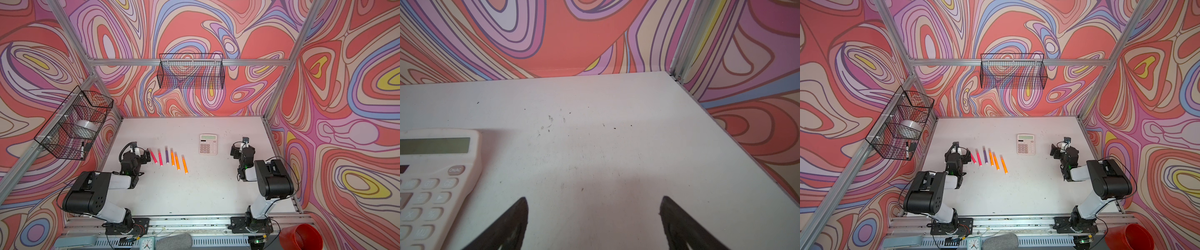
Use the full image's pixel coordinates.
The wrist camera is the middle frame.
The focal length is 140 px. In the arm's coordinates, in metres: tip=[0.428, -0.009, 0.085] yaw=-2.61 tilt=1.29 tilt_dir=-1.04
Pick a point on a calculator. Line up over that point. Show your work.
Calculator: at (436, 173)
Where the gripper would land: (591, 232)
Error right in the image ≈ -0.179 m
Error up in the image ≈ 0.051 m
Image right, in the arm's axes = (cos(yaw), sin(yaw)) = (cos(-2.61), sin(-2.61)) = (-0.862, -0.507)
Image up, in the arm's axes = (-sin(yaw), cos(yaw)) = (0.507, -0.862)
Move = error right · image right + error up · image up = -0.179 · (-0.862, -0.507) + 0.051 · (0.507, -0.862) = (0.180, 0.047) m
Target = tip + move = (0.428, -0.009) + (0.180, 0.047) = (0.608, 0.038) m
Length of the move = √(0.180² + 0.047²) = 0.186 m
Lined up to begin with (within 0.02 m)? 0.186 ≥ 0.02, so no
